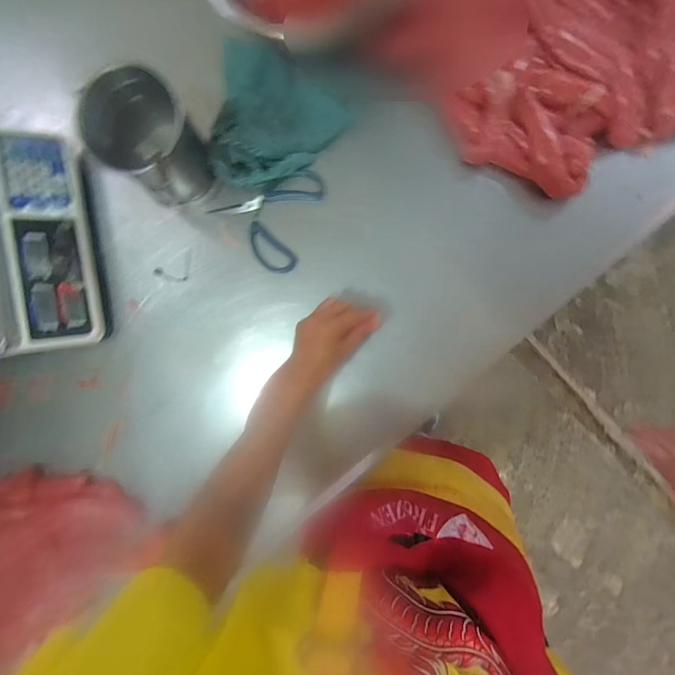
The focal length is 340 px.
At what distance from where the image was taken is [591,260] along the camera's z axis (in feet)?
1.639

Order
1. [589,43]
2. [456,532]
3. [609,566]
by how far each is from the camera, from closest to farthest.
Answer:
[456,532] < [589,43] < [609,566]

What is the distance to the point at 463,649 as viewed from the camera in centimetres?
26.0

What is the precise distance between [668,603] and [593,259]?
1.537m

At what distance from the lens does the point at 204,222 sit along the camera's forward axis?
552 millimetres

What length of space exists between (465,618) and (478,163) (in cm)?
54.0

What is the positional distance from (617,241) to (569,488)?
45.93 inches

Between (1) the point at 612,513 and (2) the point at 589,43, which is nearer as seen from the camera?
(2) the point at 589,43

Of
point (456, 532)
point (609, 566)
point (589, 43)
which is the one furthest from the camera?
point (609, 566)

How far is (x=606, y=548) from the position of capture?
128.2 cm

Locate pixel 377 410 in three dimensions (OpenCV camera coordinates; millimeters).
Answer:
(70, 129, 608)

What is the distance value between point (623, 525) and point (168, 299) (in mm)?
1692

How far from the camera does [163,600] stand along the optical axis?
248 mm

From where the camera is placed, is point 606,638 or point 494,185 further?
point 606,638

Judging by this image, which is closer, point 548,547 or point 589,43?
point 589,43

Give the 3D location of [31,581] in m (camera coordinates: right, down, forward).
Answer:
(-0.470, 0.374, 0.528)

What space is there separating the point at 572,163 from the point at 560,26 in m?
0.193

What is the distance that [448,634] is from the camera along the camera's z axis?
0.906ft

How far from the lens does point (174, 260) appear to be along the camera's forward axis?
0.559m

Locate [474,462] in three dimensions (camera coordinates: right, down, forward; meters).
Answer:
(0.333, 0.302, 0.835)

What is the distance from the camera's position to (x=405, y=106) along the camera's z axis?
497mm

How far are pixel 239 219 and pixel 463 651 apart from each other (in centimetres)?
56.9

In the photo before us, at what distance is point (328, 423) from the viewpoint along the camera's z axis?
59.9cm
